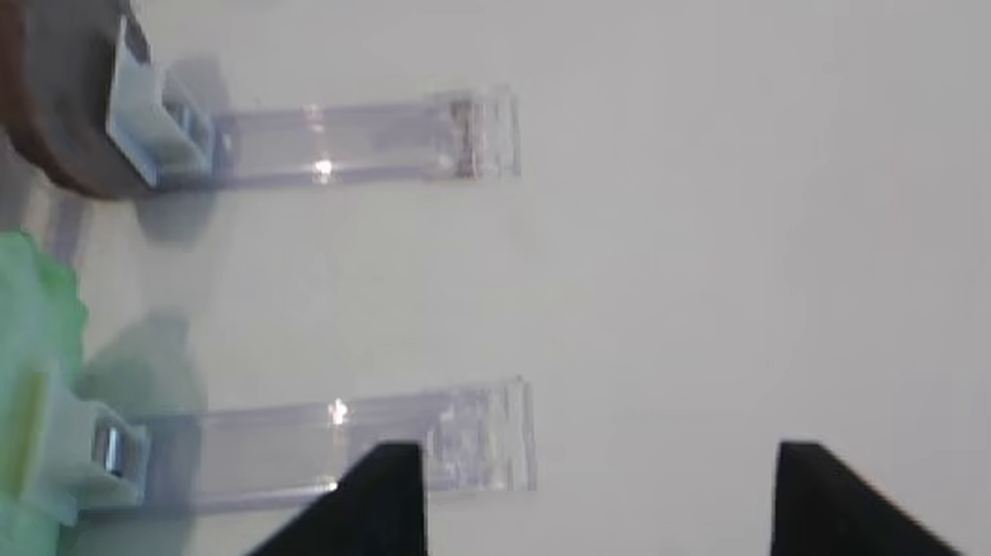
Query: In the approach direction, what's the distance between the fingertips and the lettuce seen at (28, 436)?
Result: 13.2 cm
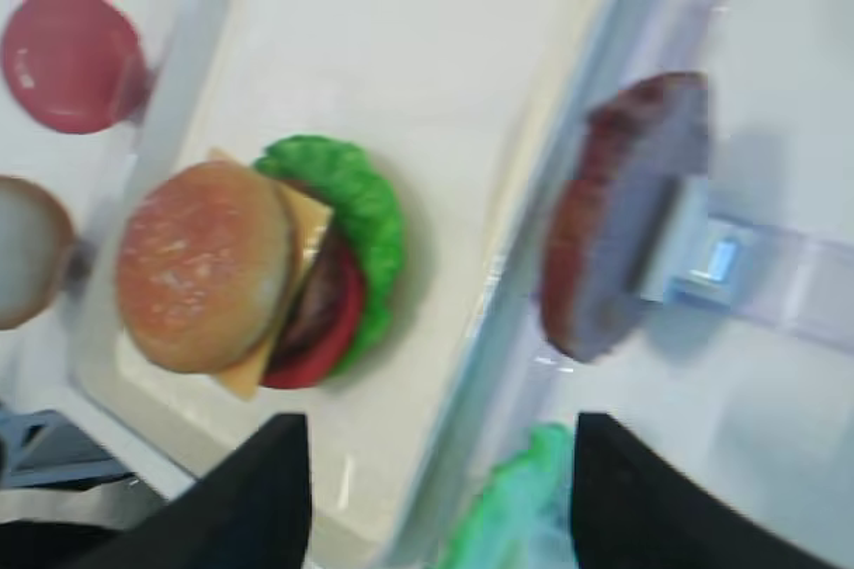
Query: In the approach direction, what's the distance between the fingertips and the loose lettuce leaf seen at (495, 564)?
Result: 6.6 cm
